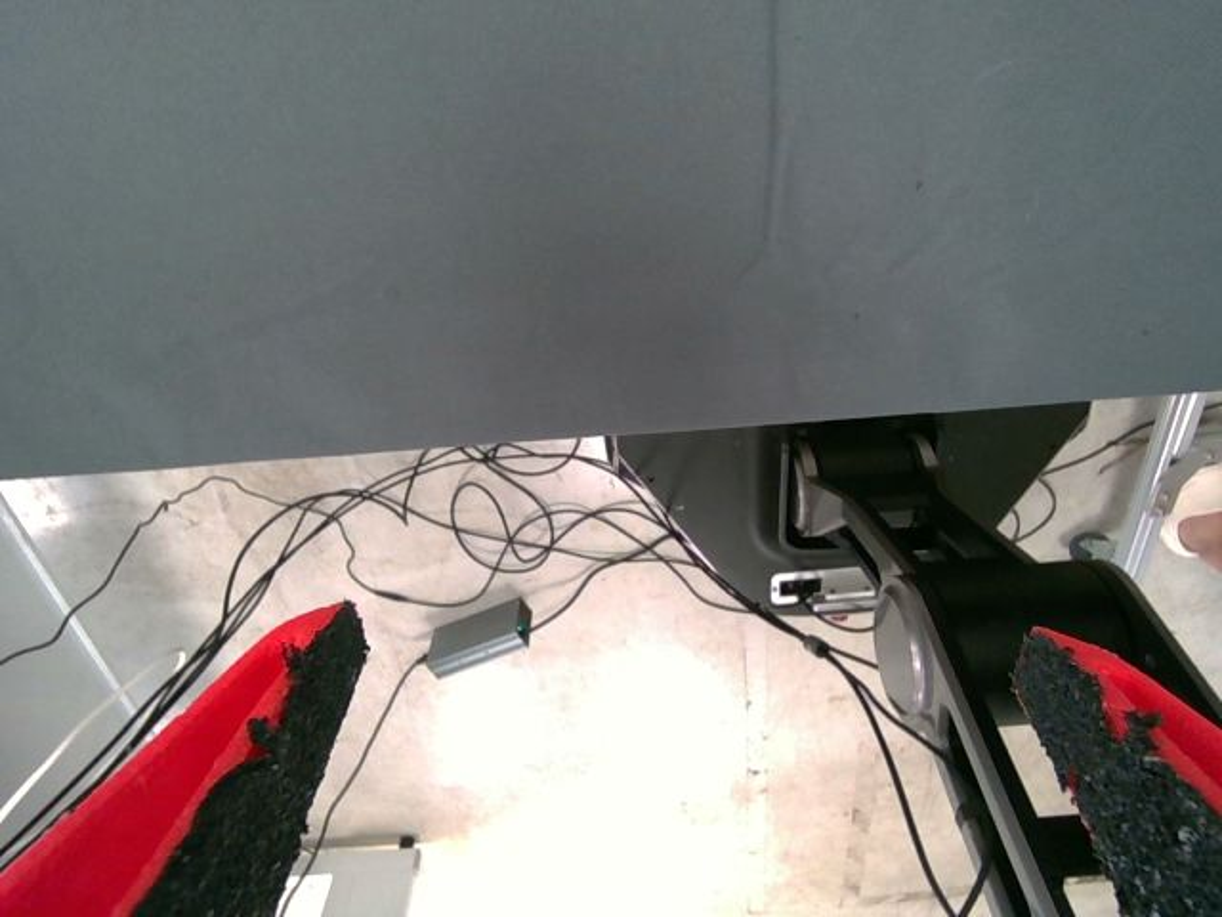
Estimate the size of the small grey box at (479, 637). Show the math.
Physical span: about 21.4 cm
Edge pixels: (429, 655), (530, 620)
Span in the image = sqrt((530 - 429)^2 + (655 - 620)^2) = 107 px
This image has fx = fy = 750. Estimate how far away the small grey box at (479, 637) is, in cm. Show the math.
Distance from the camera = focal length * physical span / span in the image = 750 * 21.4 / 107 = 150.0 cm
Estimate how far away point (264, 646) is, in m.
0.08
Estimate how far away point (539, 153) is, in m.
0.23
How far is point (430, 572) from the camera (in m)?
1.45
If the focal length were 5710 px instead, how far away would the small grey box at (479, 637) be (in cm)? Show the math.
Distance from the camera = focal length * physical span / span in the image = 5710 * 21.4 / 107 = 1142.0 cm
